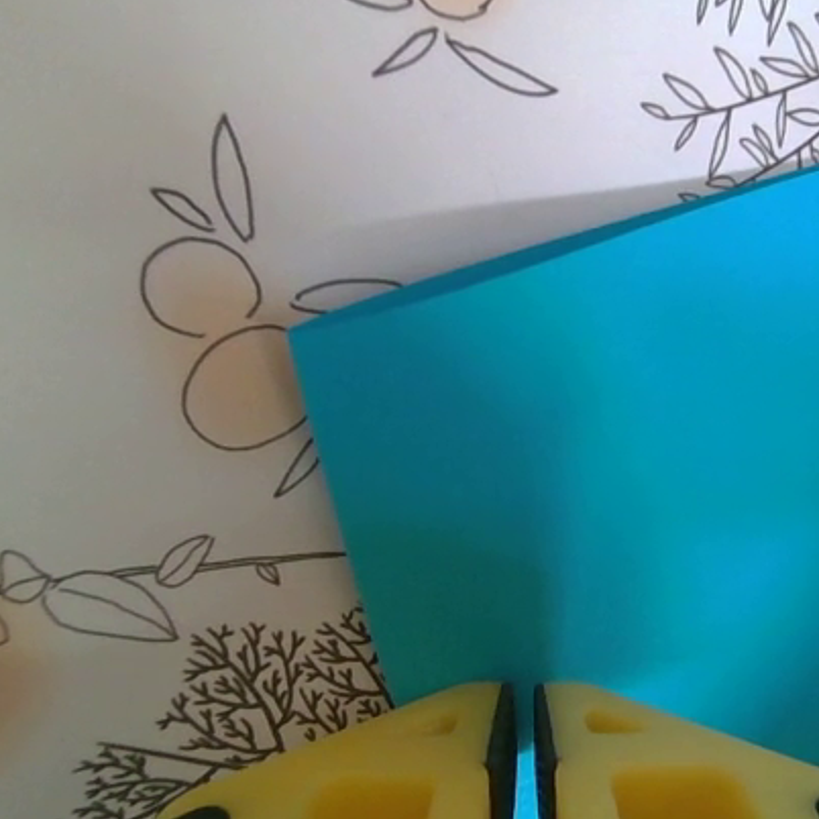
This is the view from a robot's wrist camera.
Operator: Needed: the hand-frame displacement taking the fingertips to the sheet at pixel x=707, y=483. Use centimetres.
Robot: The move is 2.3 cm to the right, 2.3 cm up and 1.5 cm forward.
